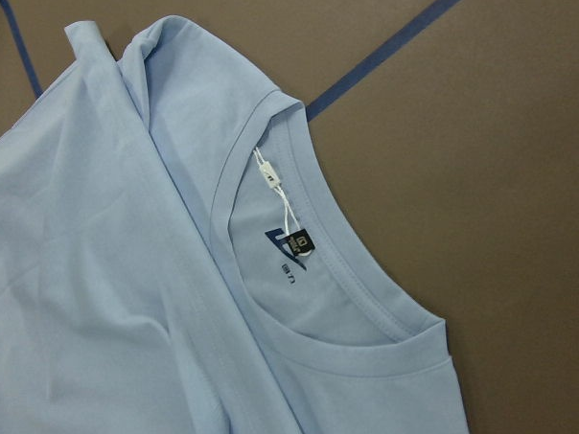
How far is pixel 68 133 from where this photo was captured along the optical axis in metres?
0.386

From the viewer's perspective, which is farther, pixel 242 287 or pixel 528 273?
pixel 242 287

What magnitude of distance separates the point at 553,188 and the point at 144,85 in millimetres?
293

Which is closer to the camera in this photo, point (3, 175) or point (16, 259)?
point (16, 259)

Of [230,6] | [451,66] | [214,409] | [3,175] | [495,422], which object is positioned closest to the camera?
[495,422]

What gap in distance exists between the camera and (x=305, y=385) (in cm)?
26.3

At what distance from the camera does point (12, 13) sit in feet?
1.479

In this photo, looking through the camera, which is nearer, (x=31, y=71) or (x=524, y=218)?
(x=524, y=218)

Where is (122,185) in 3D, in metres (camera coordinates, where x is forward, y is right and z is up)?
(0.350, -0.131, 0.025)

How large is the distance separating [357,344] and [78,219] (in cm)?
25.1

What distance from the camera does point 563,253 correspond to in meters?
0.216

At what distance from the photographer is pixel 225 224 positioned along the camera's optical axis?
0.994ft

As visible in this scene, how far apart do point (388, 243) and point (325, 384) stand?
8.9 cm

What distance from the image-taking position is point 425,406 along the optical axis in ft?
0.763

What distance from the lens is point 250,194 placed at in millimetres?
296

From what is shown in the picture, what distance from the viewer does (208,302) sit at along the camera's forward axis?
299 mm

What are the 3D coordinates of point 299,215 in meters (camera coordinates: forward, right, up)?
(0.280, 0.006, 0.001)

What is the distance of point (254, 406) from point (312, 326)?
0.203 feet

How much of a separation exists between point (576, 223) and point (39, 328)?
0.389 metres

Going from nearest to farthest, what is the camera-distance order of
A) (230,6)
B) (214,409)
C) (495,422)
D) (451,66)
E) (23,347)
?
(495,422), (451,66), (214,409), (230,6), (23,347)

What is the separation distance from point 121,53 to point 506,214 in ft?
1.059

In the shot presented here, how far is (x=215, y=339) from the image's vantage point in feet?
0.955

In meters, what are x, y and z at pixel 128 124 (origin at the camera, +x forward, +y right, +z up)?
(0.354, -0.128, 0.074)
